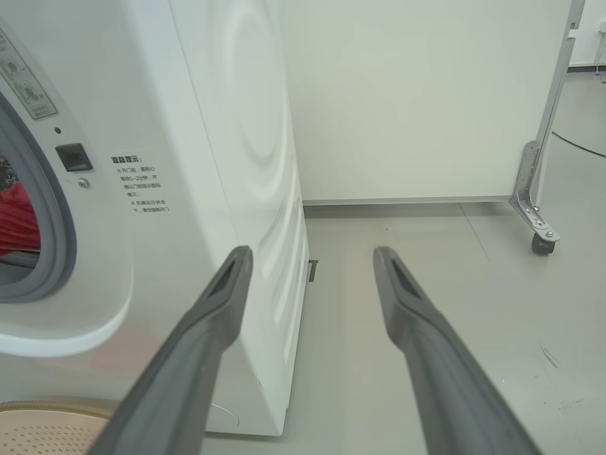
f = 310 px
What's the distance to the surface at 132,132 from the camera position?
Close to 20.7cm.
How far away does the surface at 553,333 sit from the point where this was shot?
Around 58.7cm.
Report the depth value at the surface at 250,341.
The camera is 33.6cm from the surface at 250,341.
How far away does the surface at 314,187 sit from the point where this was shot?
About 91.0cm from the camera.
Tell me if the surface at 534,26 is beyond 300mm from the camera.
Yes.
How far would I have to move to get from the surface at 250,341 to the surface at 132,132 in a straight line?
Close to 23.5cm.
